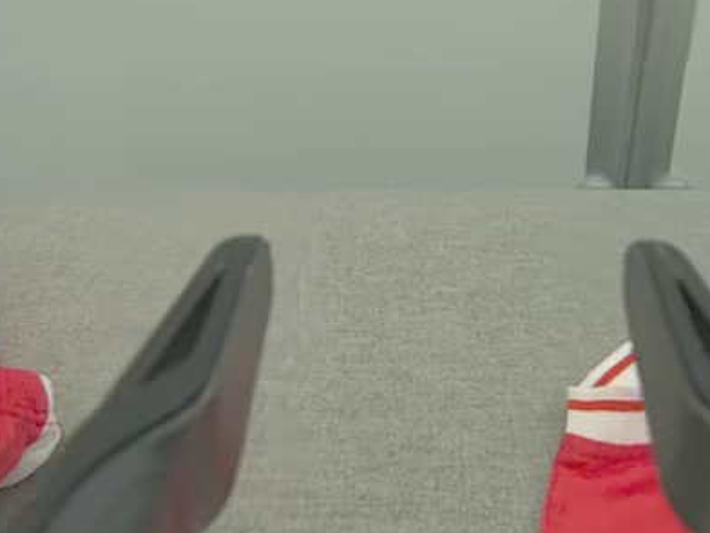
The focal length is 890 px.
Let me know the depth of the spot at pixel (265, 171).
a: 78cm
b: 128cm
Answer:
a: 78cm
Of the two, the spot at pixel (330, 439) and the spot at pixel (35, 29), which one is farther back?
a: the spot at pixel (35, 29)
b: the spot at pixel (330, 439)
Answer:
a: the spot at pixel (35, 29)
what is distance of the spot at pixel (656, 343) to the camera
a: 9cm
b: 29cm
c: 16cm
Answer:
a: 9cm
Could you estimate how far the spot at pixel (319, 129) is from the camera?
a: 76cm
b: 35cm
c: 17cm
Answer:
a: 76cm
